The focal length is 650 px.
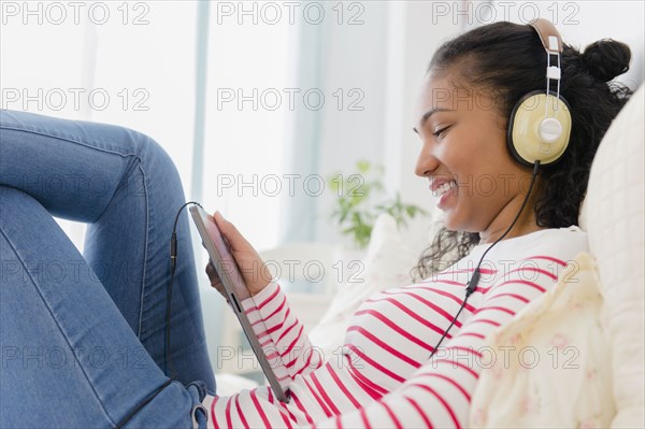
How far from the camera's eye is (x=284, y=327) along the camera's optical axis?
37.9 inches

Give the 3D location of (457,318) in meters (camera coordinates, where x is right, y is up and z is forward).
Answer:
(0.17, -0.13, 0.81)

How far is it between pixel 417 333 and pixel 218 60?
1689mm

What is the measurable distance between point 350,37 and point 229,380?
5.14 ft

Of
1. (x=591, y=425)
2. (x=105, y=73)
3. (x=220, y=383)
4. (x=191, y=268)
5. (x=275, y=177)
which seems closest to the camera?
(x=591, y=425)

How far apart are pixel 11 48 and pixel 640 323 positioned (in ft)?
6.20

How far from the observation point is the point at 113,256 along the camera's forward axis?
0.97 meters

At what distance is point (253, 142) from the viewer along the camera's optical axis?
7.82ft

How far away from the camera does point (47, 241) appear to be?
780mm

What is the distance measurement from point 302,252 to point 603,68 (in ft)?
5.22

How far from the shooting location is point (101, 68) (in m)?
2.07

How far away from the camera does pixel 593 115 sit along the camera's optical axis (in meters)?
0.90

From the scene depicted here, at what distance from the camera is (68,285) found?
753mm

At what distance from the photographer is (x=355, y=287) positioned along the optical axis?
4.75 feet

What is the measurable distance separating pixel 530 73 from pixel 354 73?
71.1 inches

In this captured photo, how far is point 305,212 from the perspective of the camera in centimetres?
257

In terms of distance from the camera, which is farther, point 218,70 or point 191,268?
point 218,70

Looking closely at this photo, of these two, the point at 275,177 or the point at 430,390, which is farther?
the point at 275,177

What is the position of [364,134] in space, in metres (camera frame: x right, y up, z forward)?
(0.18, 0.33, 2.70)

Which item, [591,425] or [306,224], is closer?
[591,425]

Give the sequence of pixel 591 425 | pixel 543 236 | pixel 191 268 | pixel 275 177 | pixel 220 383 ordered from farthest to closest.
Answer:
1. pixel 275 177
2. pixel 220 383
3. pixel 191 268
4. pixel 543 236
5. pixel 591 425

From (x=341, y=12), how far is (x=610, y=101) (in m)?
1.84

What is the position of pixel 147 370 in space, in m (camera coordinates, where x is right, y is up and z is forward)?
(-0.20, -0.18, 0.76)
